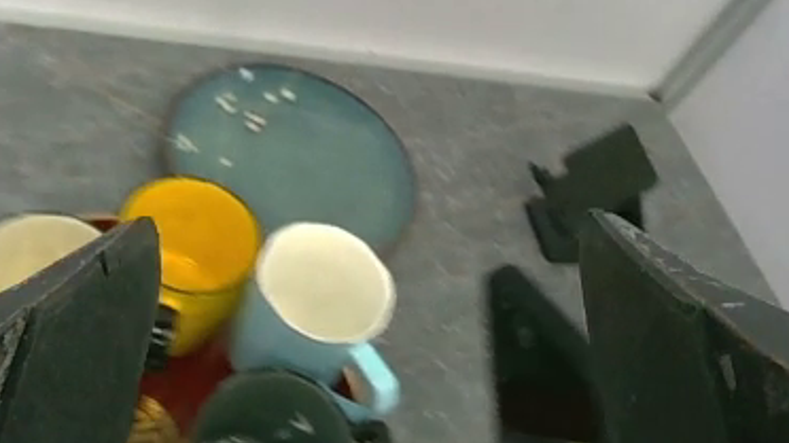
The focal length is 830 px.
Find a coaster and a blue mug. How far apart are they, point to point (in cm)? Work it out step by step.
Coaster: at (274, 132), depth ≈ 70.4 cm
Blue mug: at (317, 306), depth ≈ 47.4 cm
Gap across the image ≈ 11.3 cm
Depth gap = 70.4 − 47.4 = 23.0 cm
Distance = √(gap across the image² + depth gap²) = √(11.3² + 23.0²) = 25.6 cm
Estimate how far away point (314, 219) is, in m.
0.657
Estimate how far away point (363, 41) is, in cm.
84.2
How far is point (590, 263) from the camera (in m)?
0.143
